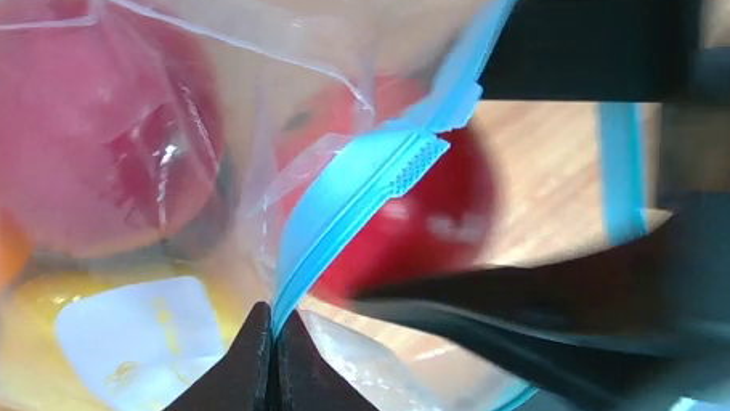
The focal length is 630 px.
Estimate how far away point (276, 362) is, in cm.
11.2
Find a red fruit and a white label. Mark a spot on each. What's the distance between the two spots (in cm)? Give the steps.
Red fruit: pixel (84, 129), depth ≈ 24.5 cm
White label: pixel (137, 341), depth ≈ 24.6 cm
Gap across the image ≈ 8.6 cm
Depth gap = 24.6 - 24.5 = 0.1 cm
Straight-line distance = √(gap across the image² + depth gap²) = √(8.6² + 0.1²) = 8.6 cm
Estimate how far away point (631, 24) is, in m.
0.17
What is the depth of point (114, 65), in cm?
25.1
